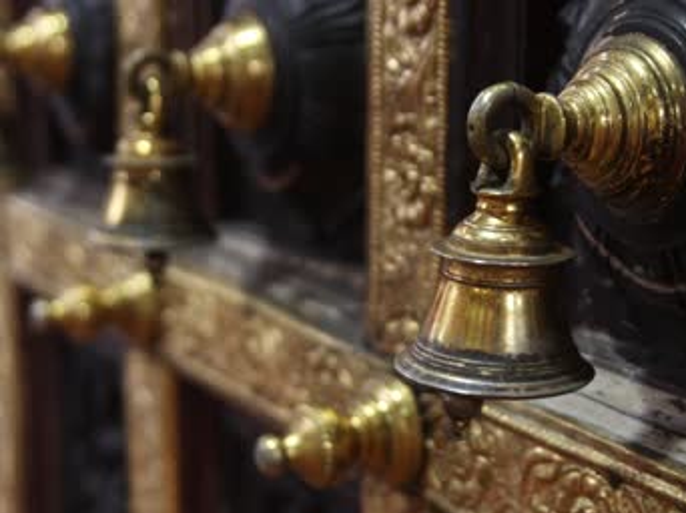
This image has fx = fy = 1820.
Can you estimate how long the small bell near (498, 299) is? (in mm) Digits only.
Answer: 76
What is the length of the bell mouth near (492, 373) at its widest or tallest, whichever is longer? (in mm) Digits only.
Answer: 56
